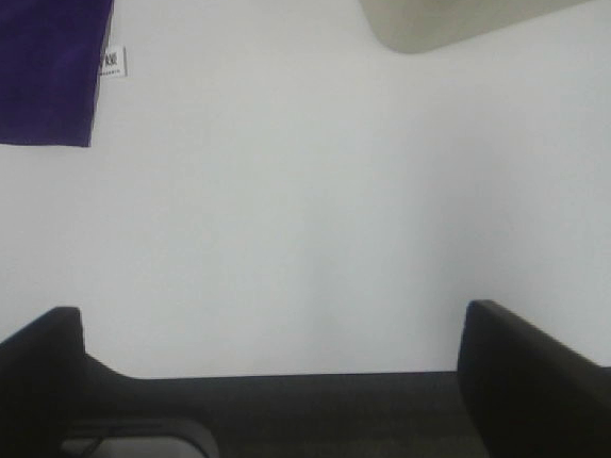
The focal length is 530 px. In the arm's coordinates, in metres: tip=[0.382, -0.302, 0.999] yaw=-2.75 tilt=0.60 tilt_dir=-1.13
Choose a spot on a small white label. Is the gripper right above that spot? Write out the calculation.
Small white label: at (113, 62)
Where the gripper would land: (273, 334)
Offset right in the image ~ -0.120 m
Offset up in the image ~ 0.197 m
Image right, in the arm's axes = (cos(yaw), sin(yaw)) = (cos(-2.75), sin(-2.75)) = (-0.924, -0.382)
Image up, in the arm's axes = (-sin(yaw), cos(yaw)) = (0.382, -0.924)
Move = offset right * image right + offset up * image up = -0.120 * (-0.924, -0.382) + 0.197 * (0.382, -0.924) = (0.186, -0.136) m
New position = tip + move = (0.382, -0.302) + (0.186, -0.136) = (0.568, -0.438) m
Length of the move = sqrt(0.186**2 + (-0.136)**2) = 0.230 m
Lined up (within 0.02 m)? 0.230 >= 0.02, so no
